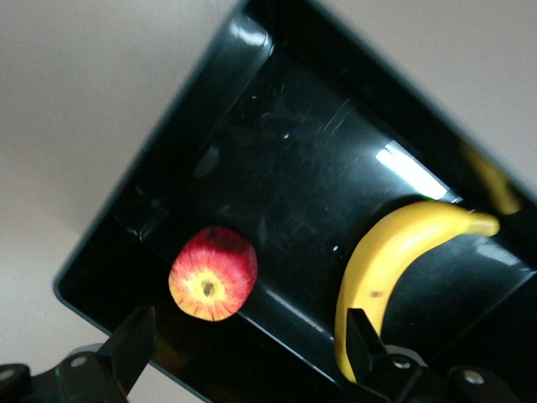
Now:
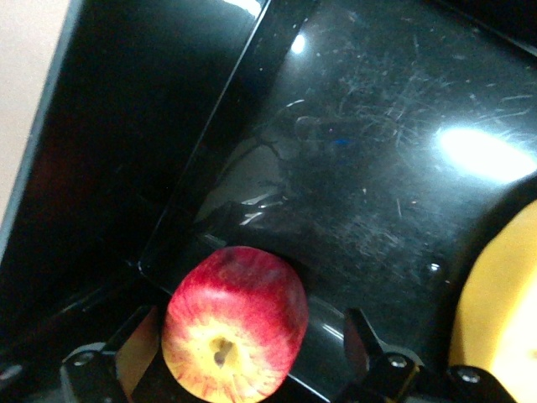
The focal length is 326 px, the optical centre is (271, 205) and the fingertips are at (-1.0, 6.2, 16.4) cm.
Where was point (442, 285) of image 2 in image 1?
[338, 259]
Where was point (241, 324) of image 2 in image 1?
[222, 271]
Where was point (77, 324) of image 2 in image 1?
[103, 270]
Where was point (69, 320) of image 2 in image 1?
[100, 267]
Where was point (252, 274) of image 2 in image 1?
[228, 243]
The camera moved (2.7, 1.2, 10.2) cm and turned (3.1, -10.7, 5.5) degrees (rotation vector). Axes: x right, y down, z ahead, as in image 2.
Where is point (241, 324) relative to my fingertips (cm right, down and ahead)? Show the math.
Match in image 1: (222, 271)
Lens distortion: small
Corrected for the turn = (222, 271) rotated by (-3.1, 10.7, -5.5) degrees = (290, 290)
Disparity in x = 290 − 241 = 49 px
Pixels from centre = 290 − 271 = 19 px
Depth = (focal length × move right − pixels from centre × move ahead) ÷ disparity = (326 × 2.7 − 19 × 10.2) ÷ 49 = (880.2 − 193.8) ÷ 49 = 686.4 ÷ 49 = 14.0 cm
Right of the camera = (x − centre x) × depth ÷ focal length = (241 − 271) × 14.0 ÷ 326 = -1.3 cm
Down from the camera = (y − centre y) × depth ÷ focal length = (324 − 205) × 14.0 ÷ 326 = 5.1 cm
From the fingertips = (right, down, depth) − fingertips = (-1.3, 5.1, 14.0) − (-1.0, 6.2, 16.4) = (-0.3, -1.1, -2.4) cm
Between the fingers? maybe
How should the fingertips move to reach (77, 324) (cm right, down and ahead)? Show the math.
Match in image 1: (103, 270)
Lens distortion: small
Corrected for the turn = (103, 270) rotated by (-3.1, 10.7, -5.5) degrees = (180, 295)
Disparity in x = 180 − 77 = 103 px
Pixels from centre = 180 − 271 = -91 px
Depth = (focal length × move right − pixels from centre × move ahead) ÷ disparity = (326 × 2.7 − (-91) × 10.2) ÷ 103 = (880.2 − (-928.2)) ÷ 103 = 1808.4 ÷ 103 = 17.6 cm
Right of the camera = (x − centre x) × depth ÷ focal length = (77 − 271) × 17.6 ÷ 326 = -10.5 cm
Down from the camera = (y − centre y) × depth ÷ focal length = (324 − 205) × 17.6 ÷ 326 = 6.4 cm
From the fingertips = (right, down, depth) − fingertips = (-10.5, 6.4, 17.6) − (-1.0, 6.2, 16.4) = (-9.5, 0.2, 1.2) cm
Between the fingers? no
